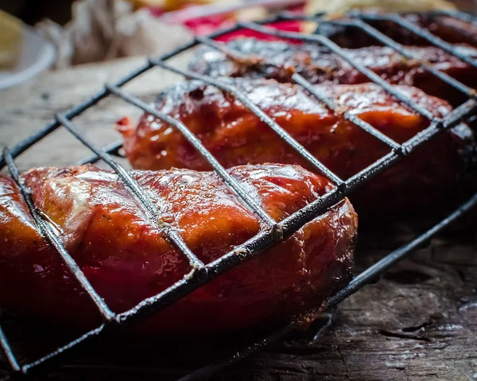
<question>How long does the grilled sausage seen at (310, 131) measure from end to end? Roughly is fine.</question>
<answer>11 cm</answer>
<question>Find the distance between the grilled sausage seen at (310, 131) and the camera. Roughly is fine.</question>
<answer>23 cm</answer>
